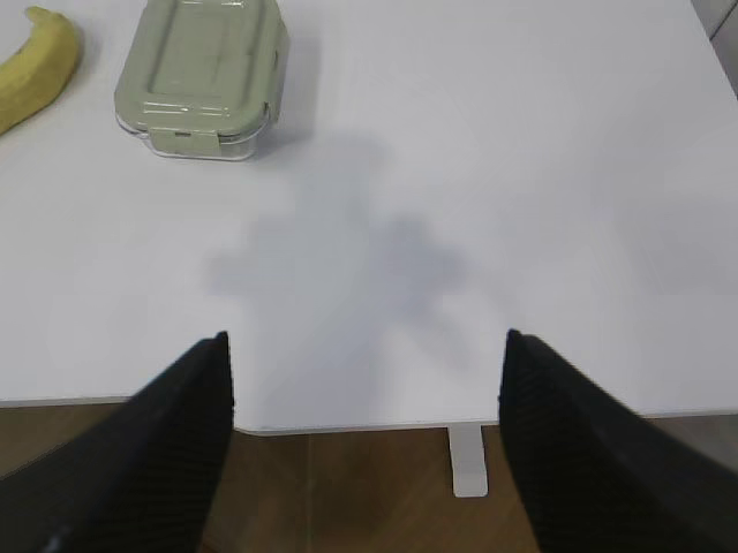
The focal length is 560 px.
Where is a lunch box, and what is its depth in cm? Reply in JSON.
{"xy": [204, 75], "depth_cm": 38.8}
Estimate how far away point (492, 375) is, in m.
0.359
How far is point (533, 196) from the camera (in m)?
0.420
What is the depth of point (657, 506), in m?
0.064
